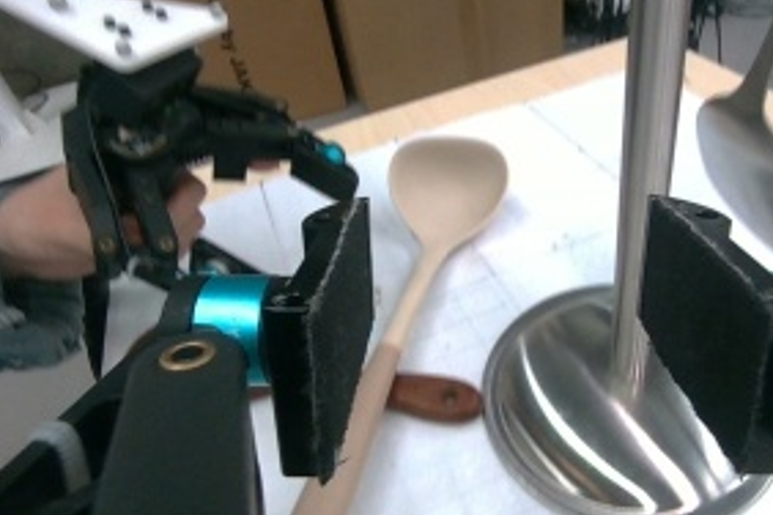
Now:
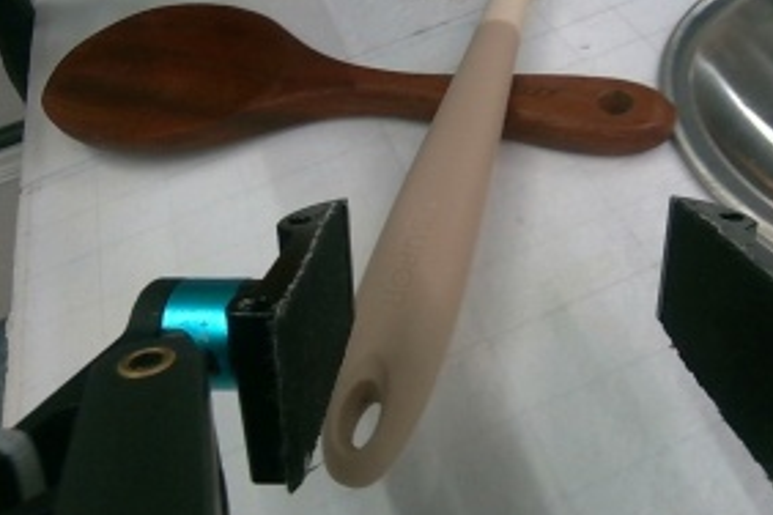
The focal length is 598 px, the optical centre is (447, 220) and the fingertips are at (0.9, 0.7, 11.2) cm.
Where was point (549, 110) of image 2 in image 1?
[413, 397]
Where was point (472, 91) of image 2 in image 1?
[371, 381]
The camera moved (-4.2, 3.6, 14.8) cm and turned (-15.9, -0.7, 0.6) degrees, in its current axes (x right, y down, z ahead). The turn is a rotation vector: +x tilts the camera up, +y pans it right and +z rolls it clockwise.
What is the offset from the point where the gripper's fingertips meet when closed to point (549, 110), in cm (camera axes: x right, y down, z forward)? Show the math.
Same point in image 1: (413, 397)
Lens distortion: small
Without the rotation = (413, 397) rotated by (15.9, 0.7, -0.6) degrees = (423, 226)
Shift in x = 423 - 549 = -126 px
Pixels from centre = 423 - 447 = -24 px
Depth = (focal length * move right - pixels from centre * move ahead) / shift = (598 * (-4.2) - (-24) * 14.8) / (-126) = (-2511.6 - (-355.2)) / (-126) = -2156.4 / (-126) = 17.1 cm
Right of the camera = (x - centre x) * depth / focal length = (549 - 447) * 17.1 / 598 = 2.9 cm
Down from the camera = (y - centre y) * depth / focal length = (110 - 220) * 17.1 / 598 = -3.1 cm
Offset = (right, down, depth) - fingertips = (2.9, -3.1, 17.1) - (0.9, 0.7, 11.2) = (2.0, -3.8, 5.9) cm
Between the fingers? no
